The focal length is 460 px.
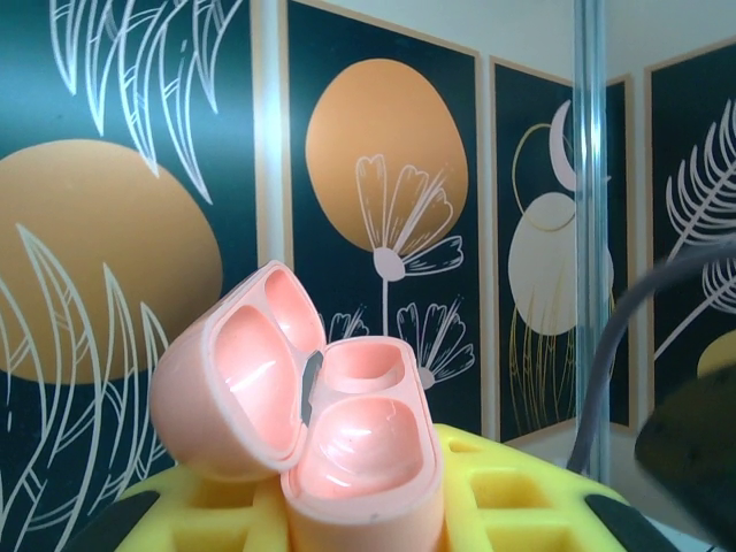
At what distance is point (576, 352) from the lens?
0.845m

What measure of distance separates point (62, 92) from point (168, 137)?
94mm

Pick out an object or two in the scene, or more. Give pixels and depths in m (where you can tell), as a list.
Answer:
- lid (236, 385)
- charging case (368, 454): 0.069 m

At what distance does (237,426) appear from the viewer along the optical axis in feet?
0.188

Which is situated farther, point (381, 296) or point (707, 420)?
point (381, 296)

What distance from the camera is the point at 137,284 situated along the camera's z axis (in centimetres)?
44.5

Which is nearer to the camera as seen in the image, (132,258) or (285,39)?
(132,258)

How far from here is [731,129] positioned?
66.0 centimetres

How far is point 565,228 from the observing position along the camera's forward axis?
2.694 feet

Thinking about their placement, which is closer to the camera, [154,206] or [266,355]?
[266,355]

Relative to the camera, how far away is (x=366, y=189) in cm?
58.8

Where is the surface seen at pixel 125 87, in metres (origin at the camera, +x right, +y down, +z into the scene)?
(-0.232, -0.184, 0.435)

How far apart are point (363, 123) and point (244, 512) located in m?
0.571

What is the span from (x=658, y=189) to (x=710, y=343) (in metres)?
0.257

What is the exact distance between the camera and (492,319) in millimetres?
721

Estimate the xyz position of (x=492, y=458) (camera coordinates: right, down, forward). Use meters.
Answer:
(0.021, 0.030, 0.075)

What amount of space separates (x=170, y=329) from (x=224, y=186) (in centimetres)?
16.0

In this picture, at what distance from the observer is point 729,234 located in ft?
2.193
